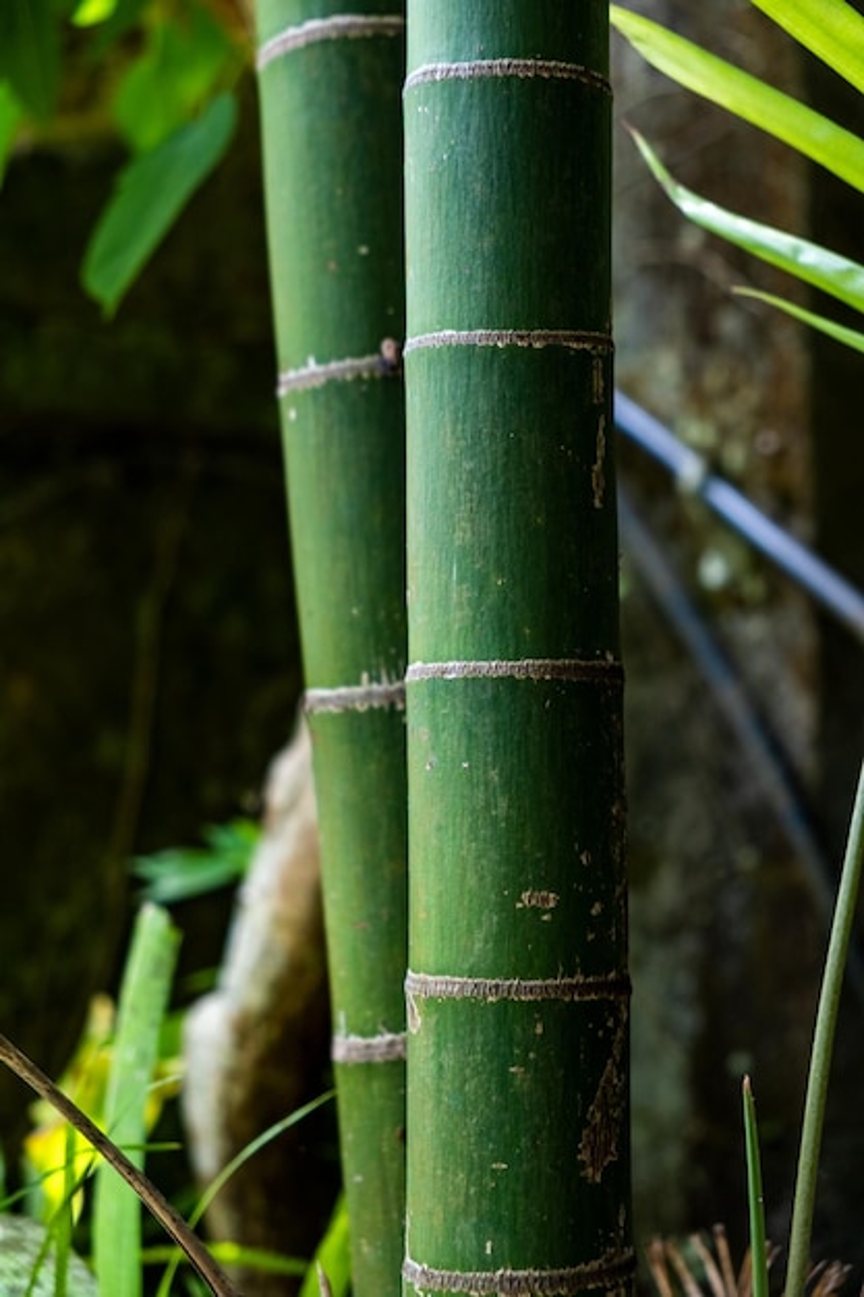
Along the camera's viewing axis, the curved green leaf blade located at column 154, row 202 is 118.7 cm out.
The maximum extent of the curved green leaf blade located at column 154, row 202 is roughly 12.0 cm.
